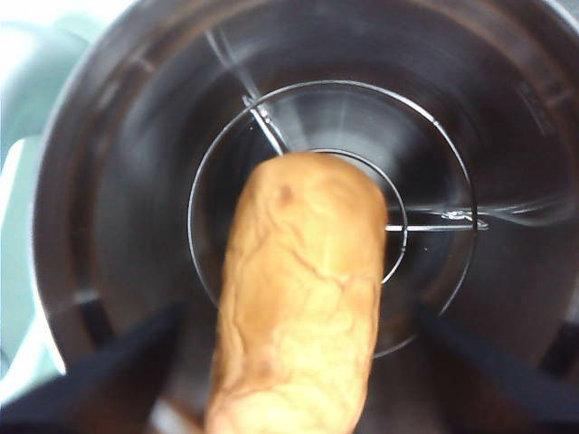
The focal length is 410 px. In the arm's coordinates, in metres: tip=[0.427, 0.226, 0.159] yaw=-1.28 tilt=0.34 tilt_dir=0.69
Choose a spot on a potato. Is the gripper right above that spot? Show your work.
Potato: at (303, 299)
Where the gripper would land: (300, 313)
Gap right in the image ≈ 0.004 m
Gap up in the image ≈ 0.008 m
Image right, in the arm's axes = (cos(yaw), sin(yaw)) = (cos(-1.28), sin(-1.28)) = (0.287, -0.958)
Image up, in the arm's axes = (-sin(yaw), cos(yaw)) = (0.958, 0.287)
Move = gap right · image right + gap up · image up = 0.004 · (0.287, -0.958) + 0.008 · (0.958, 0.287) = (0.009, -0.002) m
Target = tip + move = (0.427, 0.226) + (0.009, -0.002) = (0.436, 0.224) m
Length of the move = √(0.009² + (-0.002)²) = 0.009 m
Lined up (within 0.02 m)? 0.009 < 0.02, so yes
